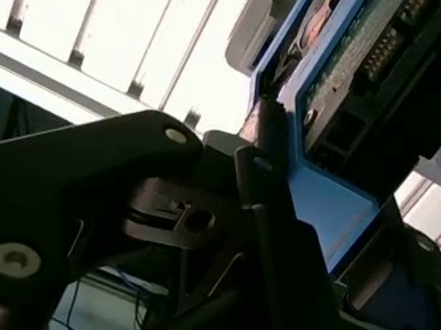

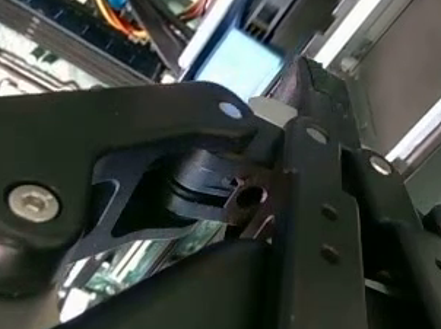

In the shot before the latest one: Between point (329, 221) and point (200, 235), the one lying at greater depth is point (329, 221).
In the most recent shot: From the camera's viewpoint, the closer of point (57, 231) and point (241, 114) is point (57, 231).
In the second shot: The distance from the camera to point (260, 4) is eight inches.
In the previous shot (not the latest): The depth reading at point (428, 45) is four inches.
